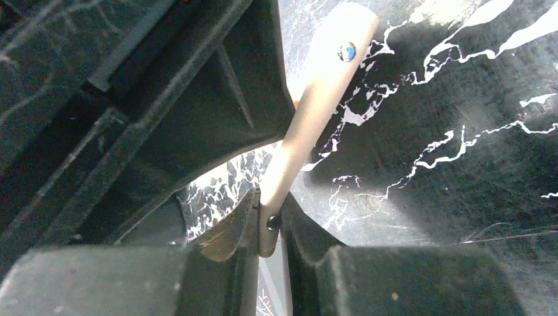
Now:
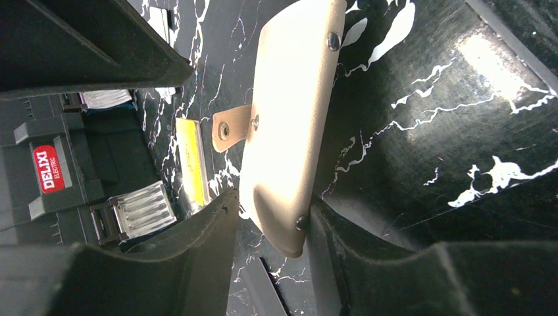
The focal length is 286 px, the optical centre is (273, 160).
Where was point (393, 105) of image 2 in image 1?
[523, 103]
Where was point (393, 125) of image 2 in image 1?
[515, 125]
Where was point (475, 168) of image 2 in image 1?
out of view
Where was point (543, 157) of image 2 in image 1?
out of view
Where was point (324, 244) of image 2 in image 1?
on the gripper
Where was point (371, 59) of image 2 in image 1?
[505, 45]
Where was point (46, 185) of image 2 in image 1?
hidden
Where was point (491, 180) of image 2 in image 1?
out of view
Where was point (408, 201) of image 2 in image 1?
[512, 211]
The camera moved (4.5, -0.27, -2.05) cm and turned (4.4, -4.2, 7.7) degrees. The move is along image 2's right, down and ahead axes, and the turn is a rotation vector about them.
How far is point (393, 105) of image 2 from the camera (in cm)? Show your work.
In image 1: (523, 103)
Lens distortion: small
Corrected for the turn = (523, 103) rotated by (-4.4, 4.2, -7.7) degrees = (548, 86)
Shift in x = 548 - 393 = 155 px
Pixels from centre = 548 - 273 = 275 px
Depth = (focal length * move right - pixels from centre * move ahead) / shift = (286 * 4.5 - 275 * (-2.05)) / 155 = (1287 - (-563.75)) / 155 = 1850.75 / 155 = 11.9 cm
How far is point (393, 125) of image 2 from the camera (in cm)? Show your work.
In image 1: (515, 125)
Lens distortion: small
Corrected for the turn = (515, 125) rotated by (-4.4, 4.2, -7.7) degrees = (544, 110)
Shift in x = 544 - 393 = 151 px
Pixels from centre = 544 - 273 = 271 px
Depth = (focal length * move right - pixels from centre * move ahead) / shift = (286 * 4.5 - 271 * (-2.05)) / 151 = (1287 - (-555.55)) / 151 = 1842.55 / 151 = 12.2 cm
